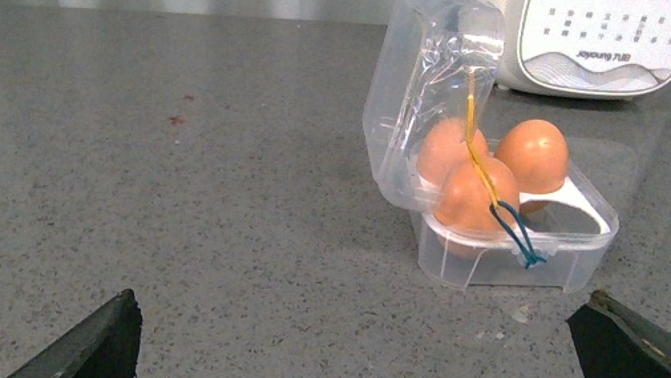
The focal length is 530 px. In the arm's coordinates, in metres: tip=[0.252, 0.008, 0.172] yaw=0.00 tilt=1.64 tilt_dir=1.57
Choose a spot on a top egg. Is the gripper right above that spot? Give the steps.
Top egg: at (536, 151)
Going straight down, the gripper lands: below the picture
Gap right in the picture ≈ 0.120 m
Gap up in the picture ≈ 0.191 m
Picture right, in the arm's axes = (cos(yaw), sin(yaw)) = (cos(0.00), sin(0.00)) = (1.000, 0.000)
Picture up, in the arm's axes = (-sin(yaw), cos(yaw)) = (0.000, 1.000)
Move = gap right × picture right + gap up × picture up = 0.120 × (1.000, 0.000) + 0.191 × (0.000, 1.000) = (0.120, 0.191) m
Target = tip + move = (0.252, 0.008) + (0.120, 0.191) = (0.372, 0.199) m
Distance to move = √(0.120² + 0.191²) = 0.226 m
Lined up (within 0.02 m)? 0.226 ≥ 0.02, so no
